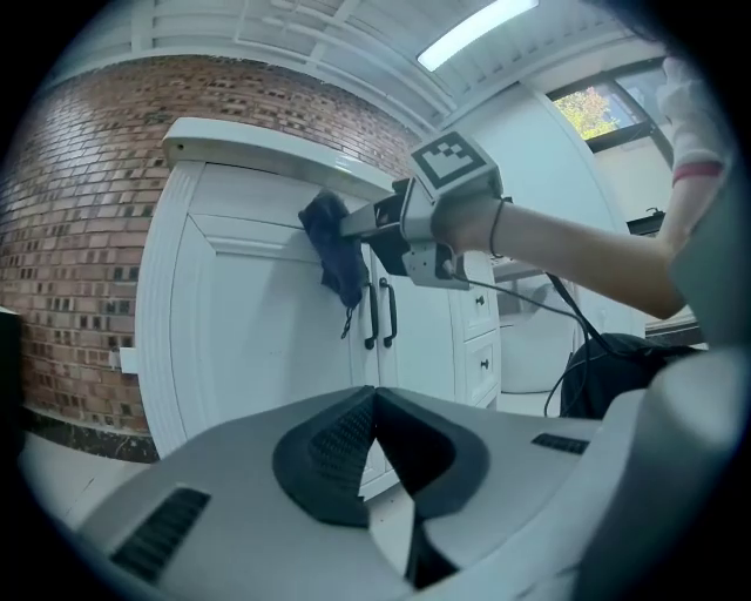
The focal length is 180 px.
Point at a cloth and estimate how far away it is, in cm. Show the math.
Position in the image: (331, 251)
Opposite edges: (318, 257), (359, 242)
Size in pixels = √((359 - 318)² + (257 - 242)²) = 44 px
Actual size ≈ 5.8 cm
Depth = focal length · actual size / size in pixels = 180 · 5.8 / 44 = 23.7 cm
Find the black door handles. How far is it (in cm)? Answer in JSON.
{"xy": [374, 317], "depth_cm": 28.9}
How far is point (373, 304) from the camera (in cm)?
29.1
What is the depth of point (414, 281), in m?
0.18
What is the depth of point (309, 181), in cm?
26.3
